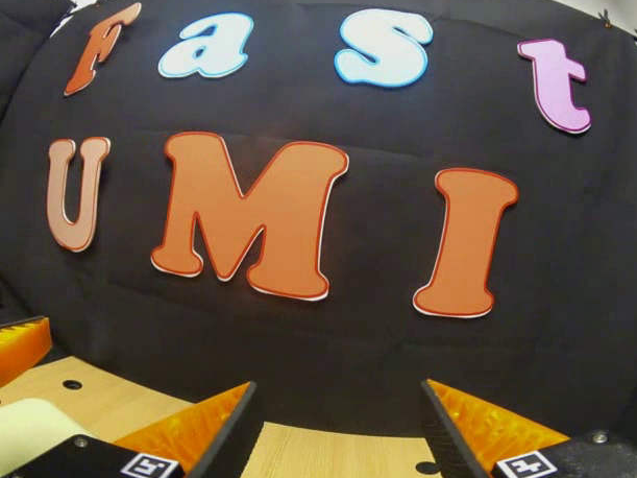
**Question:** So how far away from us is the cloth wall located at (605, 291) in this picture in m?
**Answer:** 0.49 m

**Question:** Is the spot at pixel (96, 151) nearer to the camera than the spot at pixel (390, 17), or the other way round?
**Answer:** the spot at pixel (390, 17)

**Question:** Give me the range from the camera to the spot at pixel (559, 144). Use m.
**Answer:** 0.49 m

